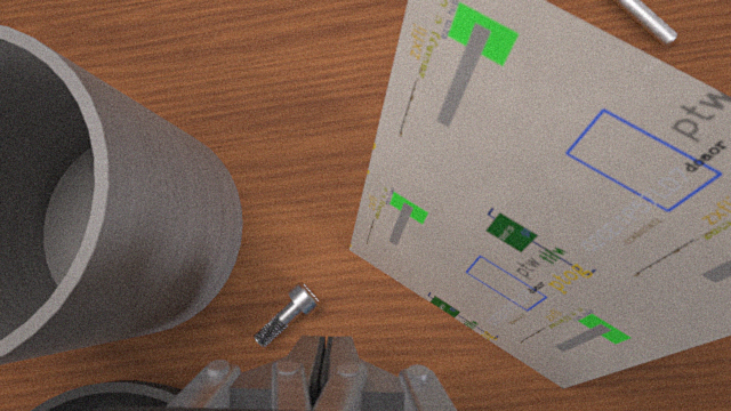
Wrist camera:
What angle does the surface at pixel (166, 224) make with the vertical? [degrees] Approximately 0 degrees
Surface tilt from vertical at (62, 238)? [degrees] Approximately 90 degrees
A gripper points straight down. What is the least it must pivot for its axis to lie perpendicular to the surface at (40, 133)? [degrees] Approximately 90 degrees
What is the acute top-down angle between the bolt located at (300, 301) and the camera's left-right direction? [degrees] Approximately 43 degrees
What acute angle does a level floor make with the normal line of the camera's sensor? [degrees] Approximately 80 degrees
